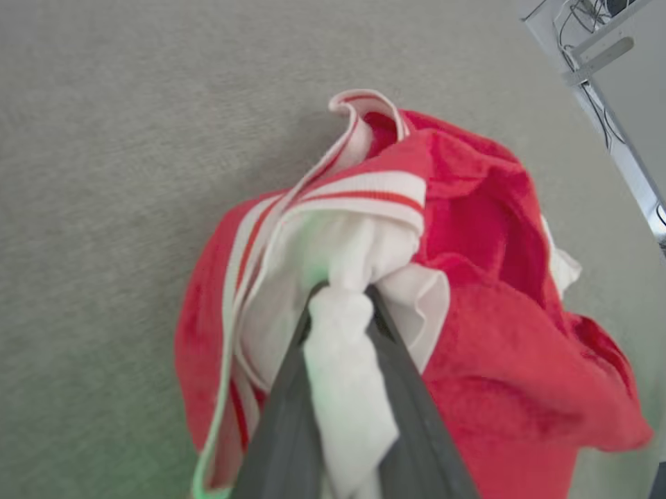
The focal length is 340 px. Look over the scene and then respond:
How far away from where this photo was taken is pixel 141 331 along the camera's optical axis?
12.9cm

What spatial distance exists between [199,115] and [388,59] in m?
0.14

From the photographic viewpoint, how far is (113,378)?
0.398 ft

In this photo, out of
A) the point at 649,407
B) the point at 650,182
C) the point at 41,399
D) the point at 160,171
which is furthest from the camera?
the point at 650,182

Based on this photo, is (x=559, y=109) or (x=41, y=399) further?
(x=559, y=109)

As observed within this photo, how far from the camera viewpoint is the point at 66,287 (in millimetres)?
124

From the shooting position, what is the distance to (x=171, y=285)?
0.14 metres

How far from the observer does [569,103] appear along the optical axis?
13.29 inches

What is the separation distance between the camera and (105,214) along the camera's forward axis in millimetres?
136

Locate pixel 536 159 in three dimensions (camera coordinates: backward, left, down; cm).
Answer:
(-26.8, -16.4, -7.3)

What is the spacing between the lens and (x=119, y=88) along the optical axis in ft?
0.51

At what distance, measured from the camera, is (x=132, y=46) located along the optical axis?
16.3cm

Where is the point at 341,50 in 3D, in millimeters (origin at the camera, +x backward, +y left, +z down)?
(-218, -5, -129)

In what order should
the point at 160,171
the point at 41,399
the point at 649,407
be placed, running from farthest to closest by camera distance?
1. the point at 649,407
2. the point at 160,171
3. the point at 41,399

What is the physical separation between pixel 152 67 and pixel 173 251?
3.69 inches

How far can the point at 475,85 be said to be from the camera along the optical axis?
0.27 meters

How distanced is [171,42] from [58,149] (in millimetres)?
79

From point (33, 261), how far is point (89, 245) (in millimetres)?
18

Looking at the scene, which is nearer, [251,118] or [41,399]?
[41,399]

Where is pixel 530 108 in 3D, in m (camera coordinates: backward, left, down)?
(-0.294, -0.176, -0.126)

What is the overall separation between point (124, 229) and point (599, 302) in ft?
1.01
